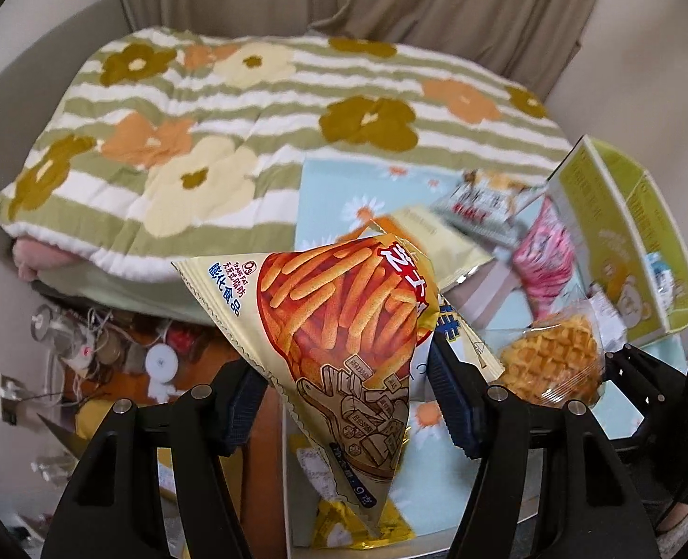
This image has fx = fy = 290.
Am I right that the surface at column 443, row 129 is closer to the camera than the surface at column 460, row 496, or not?
=> nope
Am I right that the surface at column 421, row 501 is closer to the camera than the surface at column 508, row 467, or not?
=> nope
Am I right that the surface at column 402, row 427 is closer to the camera than the surface at column 572, row 359, or not?
=> yep
Judging from the image, how far is the surface at column 460, row 496 from the surface at column 443, row 129? Report lengths in inches. Write numbers in words.
=> thirty-two inches
what depth is the surface at column 511, row 234 at
Report lengths in inches. Write numbers in words.
=> ten inches
